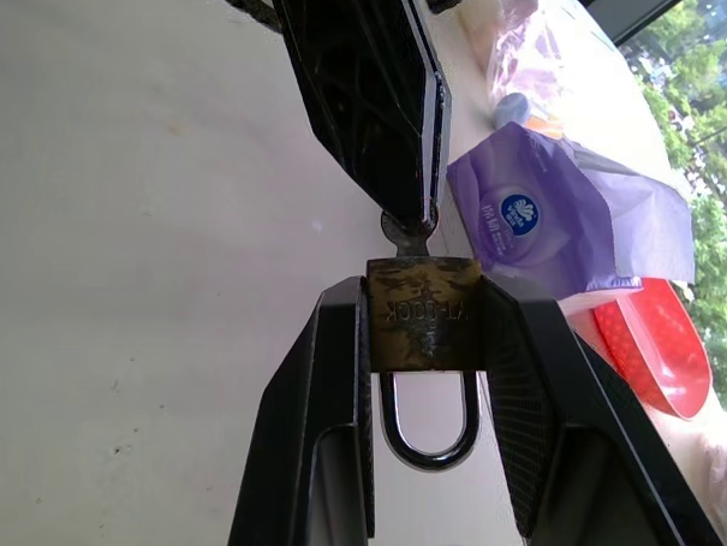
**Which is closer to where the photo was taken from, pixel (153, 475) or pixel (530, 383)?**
pixel (530, 383)

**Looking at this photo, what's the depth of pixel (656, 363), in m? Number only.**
0.382

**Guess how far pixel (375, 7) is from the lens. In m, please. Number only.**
0.094

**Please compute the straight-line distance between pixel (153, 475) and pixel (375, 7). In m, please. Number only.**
0.143

